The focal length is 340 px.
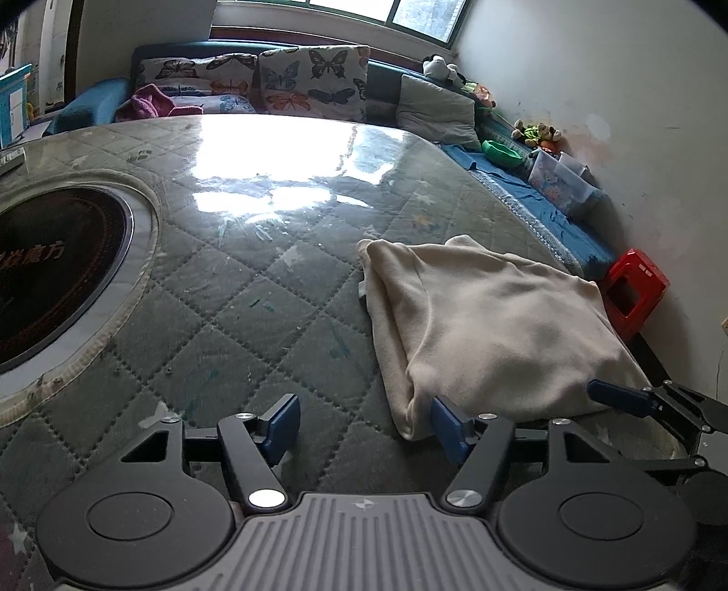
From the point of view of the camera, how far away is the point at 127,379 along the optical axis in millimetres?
150

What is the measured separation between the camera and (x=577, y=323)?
273 millimetres

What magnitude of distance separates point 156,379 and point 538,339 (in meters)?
0.259

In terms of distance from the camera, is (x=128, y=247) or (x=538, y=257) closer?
(x=128, y=247)

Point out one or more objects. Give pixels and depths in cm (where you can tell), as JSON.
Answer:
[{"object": "quilted green table", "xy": [255, 282], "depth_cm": 22.4}, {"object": "round dark inset", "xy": [54, 272]}, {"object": "cream garment", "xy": [492, 328], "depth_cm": 22.3}, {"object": "red stool", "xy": [634, 291], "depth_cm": 134.6}]

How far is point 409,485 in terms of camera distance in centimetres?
16.1

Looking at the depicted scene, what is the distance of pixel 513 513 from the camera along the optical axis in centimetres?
5.4

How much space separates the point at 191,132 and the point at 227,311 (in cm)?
34.7

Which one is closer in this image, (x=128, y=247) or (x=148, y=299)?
(x=148, y=299)

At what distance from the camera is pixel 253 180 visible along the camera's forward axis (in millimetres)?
317

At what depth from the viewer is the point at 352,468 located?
0.160 metres

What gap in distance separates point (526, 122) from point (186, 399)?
104.28 inches

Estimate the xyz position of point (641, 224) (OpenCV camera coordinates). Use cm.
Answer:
(160.0, -56.2, 140.6)

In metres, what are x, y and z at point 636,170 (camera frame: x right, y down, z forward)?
(1.585, -0.885, 1.345)

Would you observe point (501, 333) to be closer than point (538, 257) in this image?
Yes

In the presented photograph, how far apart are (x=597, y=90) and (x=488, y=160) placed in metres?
0.960

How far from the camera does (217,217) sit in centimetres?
26.1

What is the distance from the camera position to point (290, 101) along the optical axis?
1446 mm
